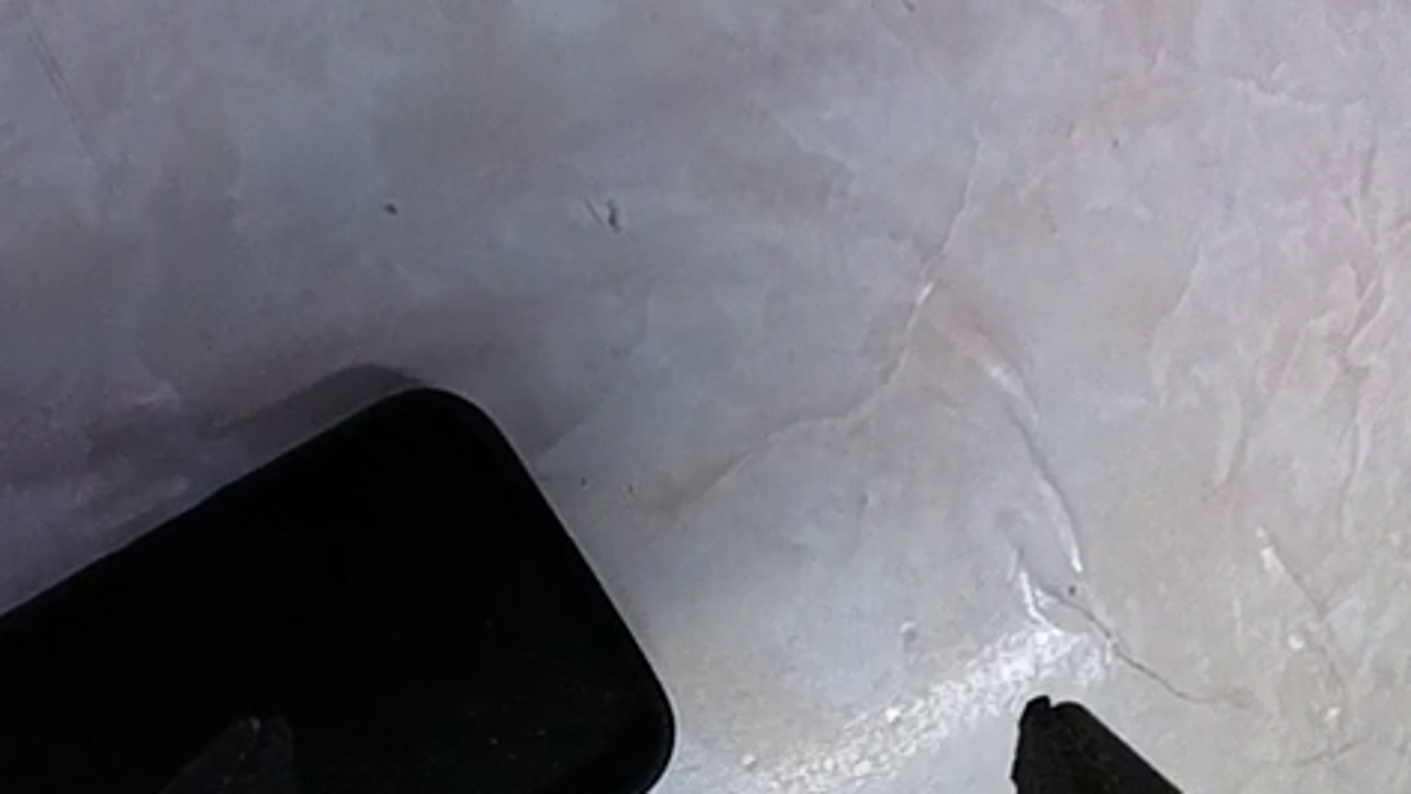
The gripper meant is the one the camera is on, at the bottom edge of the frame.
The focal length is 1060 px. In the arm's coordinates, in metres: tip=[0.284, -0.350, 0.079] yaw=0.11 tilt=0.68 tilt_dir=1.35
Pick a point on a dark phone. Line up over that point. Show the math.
Dark phone: pixel (386, 595)
Where the gripper would land: (548, 651)
Offset right in the picture ≈ -0.025 m
Offset up in the picture ≈ 0.010 m
Picture right, in the arm's axes = (cos(yaw), sin(yaw)) = (cos(0.11), sin(0.11)) = (0.994, 0.110)
Picture up, in the arm's axes = (-sin(yaw), cos(yaw)) = (-0.110, 0.994)
Move = offset right × picture right + offset up × picture up = -0.025 × (0.994, 0.110) + 0.010 × (-0.110, 0.994) = (-0.026, 0.007) m
Goal = tip + move = (0.284, -0.350) + (-0.026, 0.007) = (0.258, -0.343) m
Length of the move = √((-0.026)² + 0.007²) = 0.027 m
Already lined up (within 0.02 m)? 0.027 ≥ 0.02, so no
